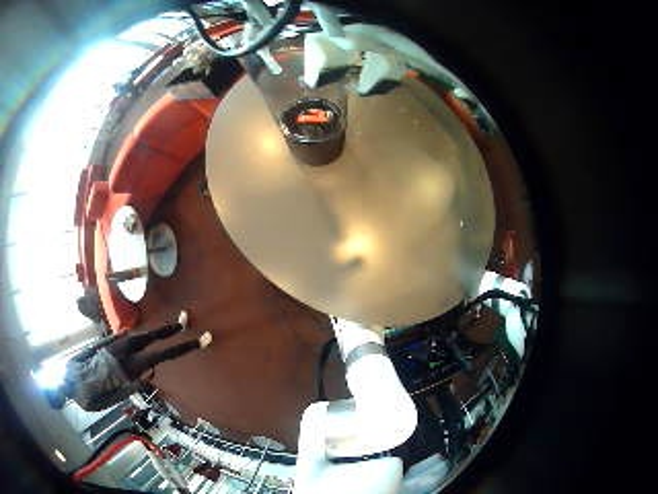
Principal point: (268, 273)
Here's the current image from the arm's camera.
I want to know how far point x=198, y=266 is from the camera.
Roughly 139 centimeters from the viewpoint.
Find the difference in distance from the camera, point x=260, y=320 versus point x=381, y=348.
Depth difference is 103 centimeters.
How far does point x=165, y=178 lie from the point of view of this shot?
It's roughly 113 centimeters from the lens.
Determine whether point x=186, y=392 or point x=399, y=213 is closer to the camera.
Looks like point x=399, y=213.
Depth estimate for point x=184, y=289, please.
The depth is 152 centimeters.
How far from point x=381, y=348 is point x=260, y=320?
That's roughly 110 centimeters.
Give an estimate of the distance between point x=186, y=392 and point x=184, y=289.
It's about 206 centimeters.
